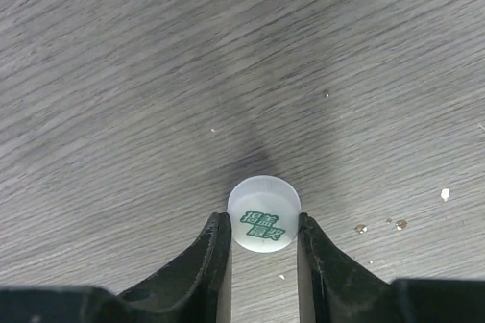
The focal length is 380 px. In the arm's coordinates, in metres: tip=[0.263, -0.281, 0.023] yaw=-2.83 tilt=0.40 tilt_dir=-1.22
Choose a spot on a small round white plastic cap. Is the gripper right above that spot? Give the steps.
Small round white plastic cap: pixel (263, 203)
Where the gripper would land: (265, 225)
Gap right in the picture ≈ -0.001 m
Gap up in the picture ≈ 0.011 m
Picture right, in the arm's axes = (cos(yaw), sin(yaw)) = (cos(-2.83), sin(-2.83)) = (-0.952, -0.307)
Picture up, in the arm's axes = (-sin(yaw), cos(yaw)) = (0.307, -0.952)
Move = gap right · picture right + gap up · picture up = -0.001 · (-0.952, -0.307) + 0.011 · (0.307, -0.952) = (0.004, -0.010) m
Goal = tip + move = (0.263, -0.281) + (0.004, -0.010) = (0.267, -0.291) m
Length of the move = √(0.004² + (-0.010)²) = 0.011 m
Lined up (within 0.02 m)? 0.011 < 0.02, so yes
